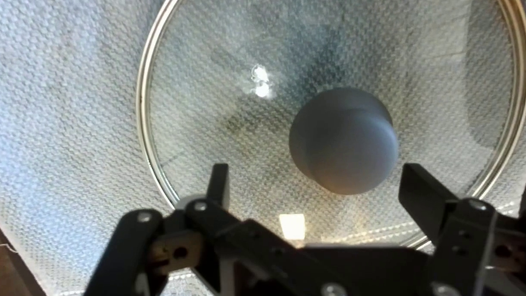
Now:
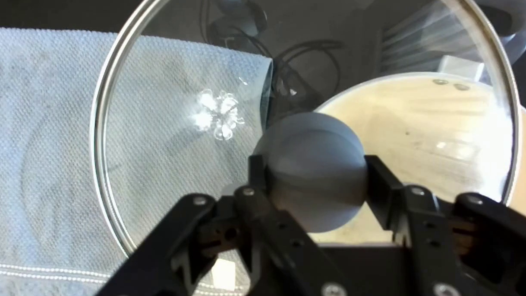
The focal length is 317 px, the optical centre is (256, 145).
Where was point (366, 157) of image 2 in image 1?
moved
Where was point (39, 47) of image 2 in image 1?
out of view
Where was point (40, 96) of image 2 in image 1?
[125, 1]
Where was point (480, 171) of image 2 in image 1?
out of view
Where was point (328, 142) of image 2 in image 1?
moved
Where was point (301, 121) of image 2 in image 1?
moved
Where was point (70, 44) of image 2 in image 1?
out of view
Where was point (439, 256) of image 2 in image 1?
on the gripper
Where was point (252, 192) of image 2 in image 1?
on the gripper
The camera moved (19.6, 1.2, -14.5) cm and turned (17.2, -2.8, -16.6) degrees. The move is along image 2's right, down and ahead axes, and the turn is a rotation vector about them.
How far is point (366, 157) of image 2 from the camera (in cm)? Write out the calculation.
Same point in image 1: it moved, so can't triangulate
Depth by eye ≈ 16.4 cm
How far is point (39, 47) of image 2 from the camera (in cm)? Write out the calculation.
Same point in image 1: out of view, so can't triangulate
Depth by eye ≈ 35.6 cm
